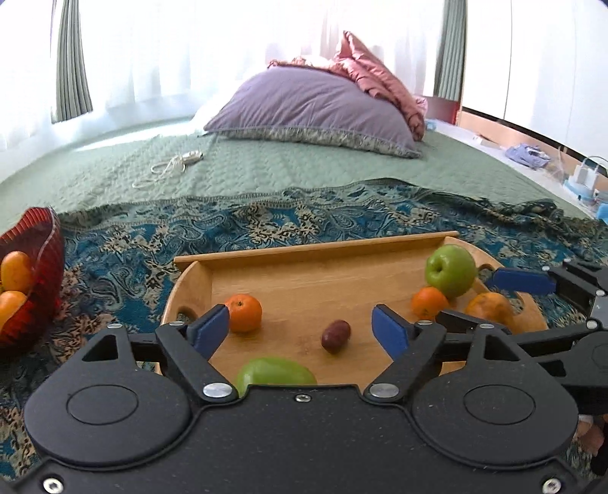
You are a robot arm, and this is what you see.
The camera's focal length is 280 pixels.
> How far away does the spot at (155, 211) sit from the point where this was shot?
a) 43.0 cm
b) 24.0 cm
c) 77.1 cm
a)
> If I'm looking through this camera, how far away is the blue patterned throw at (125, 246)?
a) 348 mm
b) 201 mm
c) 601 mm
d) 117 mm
a)
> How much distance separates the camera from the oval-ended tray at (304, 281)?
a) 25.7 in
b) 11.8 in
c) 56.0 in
b)
